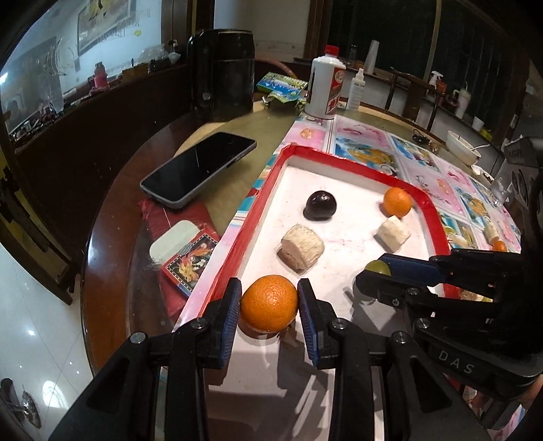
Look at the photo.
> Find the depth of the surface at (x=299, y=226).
The depth of the surface at (x=299, y=226) is 0.159 meters.
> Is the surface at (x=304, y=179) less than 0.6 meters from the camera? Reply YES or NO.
YES
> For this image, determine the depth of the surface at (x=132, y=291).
The photo places the surface at (x=132, y=291) at a depth of 0.146 meters.
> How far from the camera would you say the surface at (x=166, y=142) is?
Along the camera's viewing axis, the surface at (x=166, y=142) is 0.377 meters out.
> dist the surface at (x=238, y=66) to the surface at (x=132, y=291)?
distance from the surface at (x=238, y=66) to the surface at (x=132, y=291) is roughly 0.481 meters
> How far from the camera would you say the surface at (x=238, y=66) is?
The depth of the surface at (x=238, y=66) is 0.367 meters.
